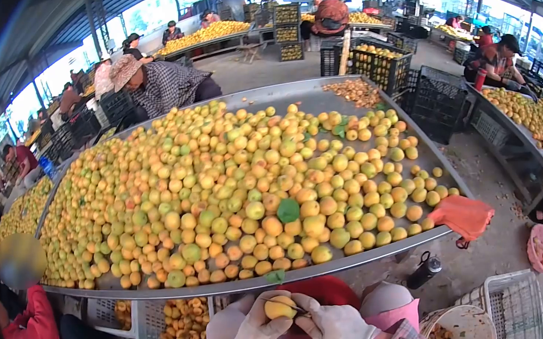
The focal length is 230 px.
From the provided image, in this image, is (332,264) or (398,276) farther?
(398,276)

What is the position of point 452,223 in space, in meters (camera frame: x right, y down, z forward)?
(0.488, 0.140, 0.460)

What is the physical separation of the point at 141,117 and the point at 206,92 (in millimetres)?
750

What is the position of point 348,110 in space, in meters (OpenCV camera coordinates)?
(0.359, -0.288, 1.013)

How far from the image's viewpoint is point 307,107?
1103 mm

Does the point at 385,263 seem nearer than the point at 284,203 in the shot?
No

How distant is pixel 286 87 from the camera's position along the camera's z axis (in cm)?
122.8

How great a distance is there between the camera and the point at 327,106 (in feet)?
3.495

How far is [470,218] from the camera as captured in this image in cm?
43.1

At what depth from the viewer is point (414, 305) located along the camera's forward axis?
0.370 m

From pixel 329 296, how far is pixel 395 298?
1.283ft

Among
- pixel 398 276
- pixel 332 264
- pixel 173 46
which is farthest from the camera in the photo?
pixel 173 46

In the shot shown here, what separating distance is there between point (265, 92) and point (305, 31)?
89.19 inches

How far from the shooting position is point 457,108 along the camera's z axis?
1118 mm

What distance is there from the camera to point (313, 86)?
120.3 cm

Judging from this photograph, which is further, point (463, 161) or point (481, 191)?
point (463, 161)

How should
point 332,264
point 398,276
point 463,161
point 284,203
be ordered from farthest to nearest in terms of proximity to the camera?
point 463,161
point 398,276
point 284,203
point 332,264

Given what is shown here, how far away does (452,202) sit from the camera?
19.77 inches

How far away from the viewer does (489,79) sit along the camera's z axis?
1.150m

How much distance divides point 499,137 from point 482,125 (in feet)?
0.589

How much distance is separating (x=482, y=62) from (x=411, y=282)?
211.1 centimetres

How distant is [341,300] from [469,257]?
0.714 metres

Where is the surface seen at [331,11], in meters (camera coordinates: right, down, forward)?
(0.632, -2.034, 2.288)
